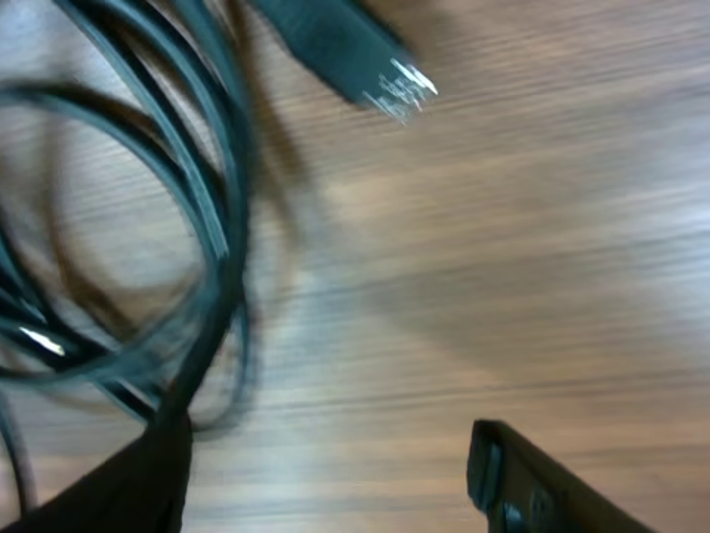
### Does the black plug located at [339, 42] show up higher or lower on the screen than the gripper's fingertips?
higher

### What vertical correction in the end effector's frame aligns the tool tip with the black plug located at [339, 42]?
up 7 centimeters

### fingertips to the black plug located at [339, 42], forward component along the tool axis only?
4 centimeters

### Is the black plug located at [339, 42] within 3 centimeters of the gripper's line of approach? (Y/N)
N

